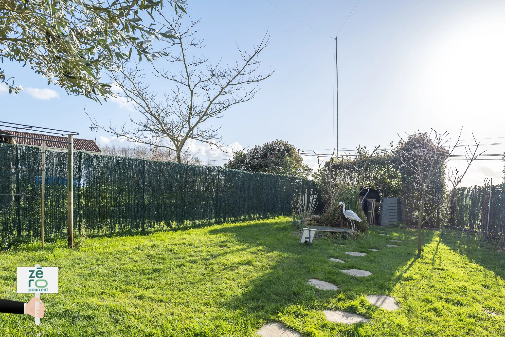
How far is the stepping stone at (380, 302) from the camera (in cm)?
312.9
